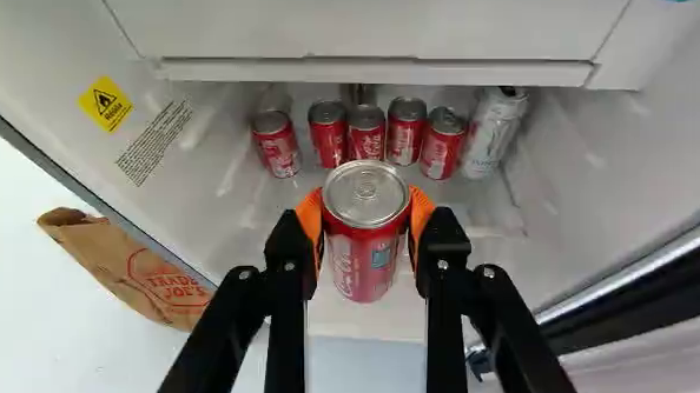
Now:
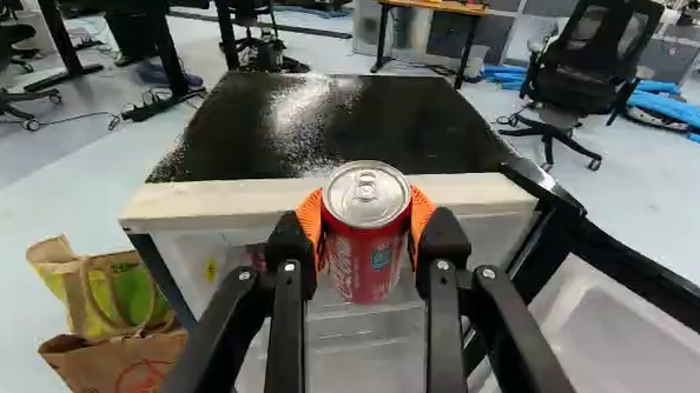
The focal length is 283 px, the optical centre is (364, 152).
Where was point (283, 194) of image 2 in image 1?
out of view
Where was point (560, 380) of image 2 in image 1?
on the gripper
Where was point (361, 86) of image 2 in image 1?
out of view
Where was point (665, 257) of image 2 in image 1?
out of view
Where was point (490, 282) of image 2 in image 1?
on the gripper
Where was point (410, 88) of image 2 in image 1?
out of view
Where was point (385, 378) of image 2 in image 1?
hidden
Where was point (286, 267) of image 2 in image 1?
on the gripper
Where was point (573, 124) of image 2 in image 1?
out of view
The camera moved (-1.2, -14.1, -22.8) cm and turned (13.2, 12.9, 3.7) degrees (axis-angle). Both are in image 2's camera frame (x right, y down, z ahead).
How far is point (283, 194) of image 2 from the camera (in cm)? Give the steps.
In image 1: out of view, so can't triangulate
Depth ≈ 29.6 cm
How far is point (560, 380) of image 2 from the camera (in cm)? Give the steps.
In image 1: it moves with the camera, so can't triangulate
Depth ≈ 8.3 cm
